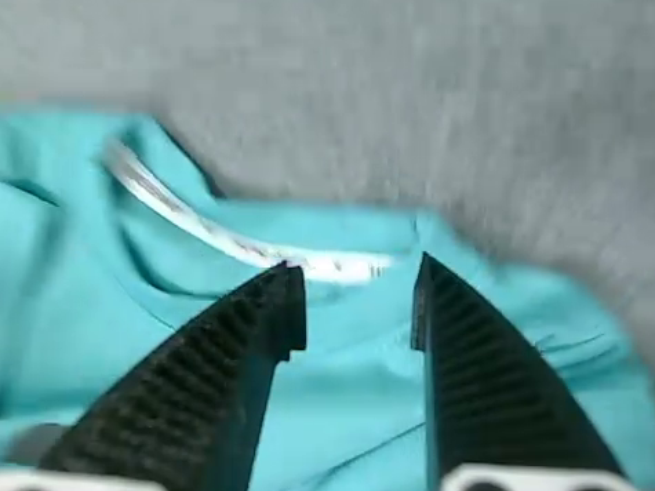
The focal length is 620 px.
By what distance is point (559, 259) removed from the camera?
213 millimetres

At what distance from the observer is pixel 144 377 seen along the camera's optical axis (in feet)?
0.330

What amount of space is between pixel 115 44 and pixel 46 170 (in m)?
0.053

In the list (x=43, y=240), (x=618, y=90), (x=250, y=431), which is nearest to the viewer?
(x=250, y=431)

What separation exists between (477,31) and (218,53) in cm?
8.9

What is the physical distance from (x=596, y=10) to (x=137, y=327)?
0.632 feet

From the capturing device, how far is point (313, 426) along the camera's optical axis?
229mm

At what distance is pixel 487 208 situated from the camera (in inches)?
8.39

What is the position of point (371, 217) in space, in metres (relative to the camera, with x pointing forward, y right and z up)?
(0.217, 0.015, 0.010)

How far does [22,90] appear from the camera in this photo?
0.740 ft

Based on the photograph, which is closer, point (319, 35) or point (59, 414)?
point (319, 35)

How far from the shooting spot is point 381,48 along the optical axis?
210mm

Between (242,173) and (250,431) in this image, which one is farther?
(242,173)

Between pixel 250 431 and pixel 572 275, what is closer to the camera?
pixel 250 431

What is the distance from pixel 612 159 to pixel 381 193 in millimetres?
76

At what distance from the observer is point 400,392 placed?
223mm

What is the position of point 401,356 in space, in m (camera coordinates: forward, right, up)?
(0.220, 0.026, -0.039)

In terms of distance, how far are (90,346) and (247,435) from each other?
0.151m

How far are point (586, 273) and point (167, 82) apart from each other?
6.25 inches

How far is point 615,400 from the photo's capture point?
0.204m

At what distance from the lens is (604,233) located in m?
0.210

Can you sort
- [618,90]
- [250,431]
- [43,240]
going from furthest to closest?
1. [43,240]
2. [618,90]
3. [250,431]

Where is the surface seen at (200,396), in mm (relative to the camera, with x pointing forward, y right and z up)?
(97, -19, -23)
